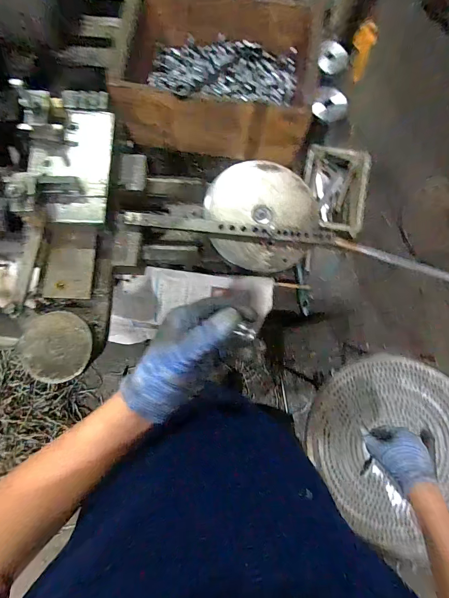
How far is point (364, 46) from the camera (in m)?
0.681
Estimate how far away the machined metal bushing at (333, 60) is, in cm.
61.0
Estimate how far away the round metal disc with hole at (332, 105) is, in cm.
61.3
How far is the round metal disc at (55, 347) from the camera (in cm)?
44.2
